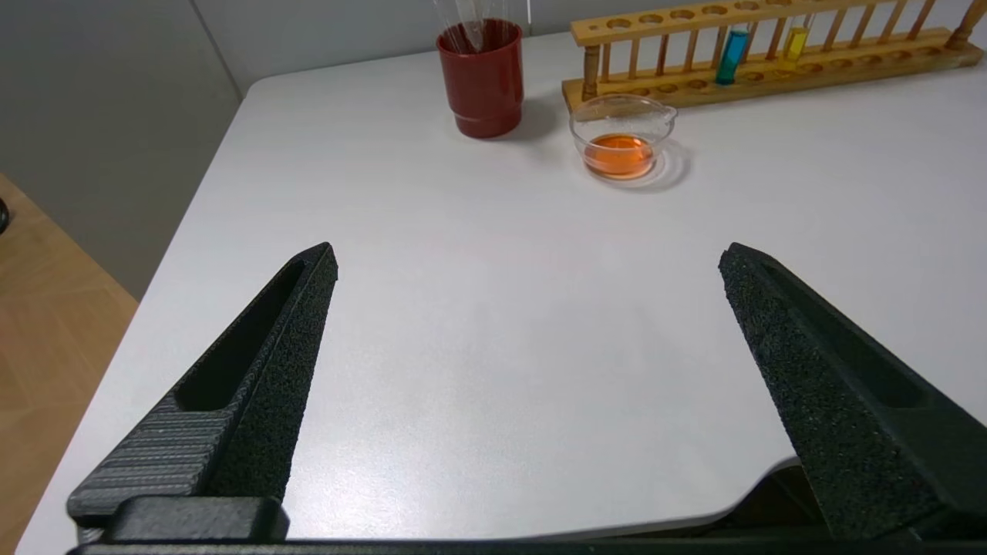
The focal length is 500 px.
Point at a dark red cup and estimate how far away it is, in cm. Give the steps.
Location: (484, 82)
Edges: (446, 85), (521, 72)
Apparent size = sqrt((521 - 446)^2 + (85 - 72)^2) = 76 px
Actual size ≈ 7.3 cm
Depth = focal length * actual size / apparent size = 500 * 7.3 / 76 = 48.0 cm
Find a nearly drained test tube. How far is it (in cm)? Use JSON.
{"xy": [735, 47], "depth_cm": 47.6}
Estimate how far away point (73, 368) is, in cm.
137.2
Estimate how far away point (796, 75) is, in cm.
48.9
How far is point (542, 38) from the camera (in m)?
0.628
